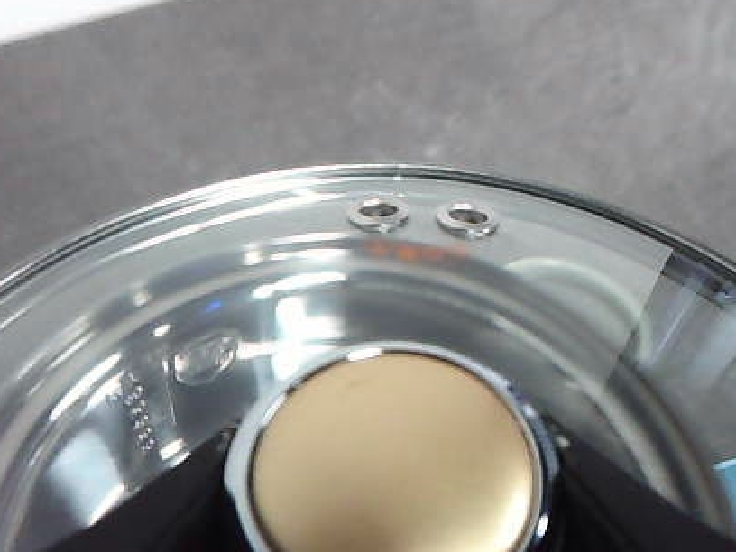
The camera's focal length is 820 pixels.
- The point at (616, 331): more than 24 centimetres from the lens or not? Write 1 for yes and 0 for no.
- 0
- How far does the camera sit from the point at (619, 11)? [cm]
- 71.5 centimetres
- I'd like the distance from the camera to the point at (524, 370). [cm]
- 17.9 centimetres
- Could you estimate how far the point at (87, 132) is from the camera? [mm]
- 557 millimetres
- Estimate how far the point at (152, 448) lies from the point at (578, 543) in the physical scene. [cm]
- 9.5 centimetres
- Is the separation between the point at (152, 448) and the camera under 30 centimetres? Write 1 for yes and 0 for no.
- 1
